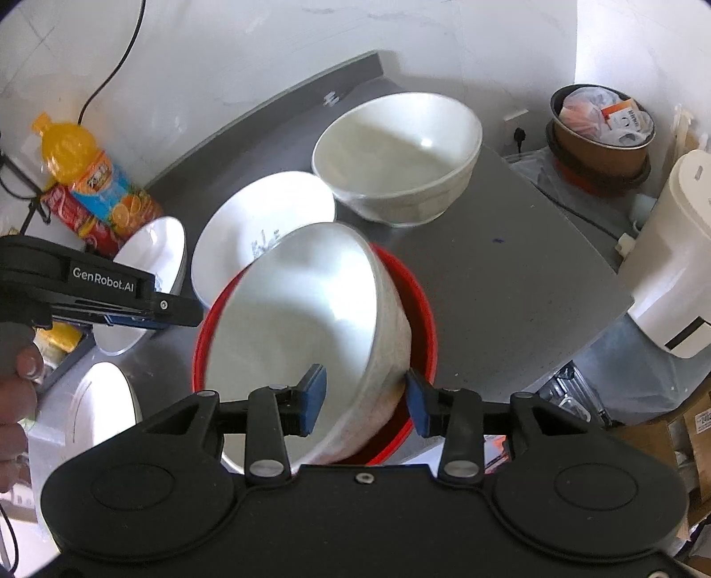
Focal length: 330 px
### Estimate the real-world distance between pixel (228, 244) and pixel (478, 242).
27.7cm

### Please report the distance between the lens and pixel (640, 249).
36.3cm

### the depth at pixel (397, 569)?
3.4cm

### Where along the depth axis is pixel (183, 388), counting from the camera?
30.8cm

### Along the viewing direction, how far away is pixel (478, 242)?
28.6cm

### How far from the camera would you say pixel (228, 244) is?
36.5cm

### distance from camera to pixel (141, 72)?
31.7cm

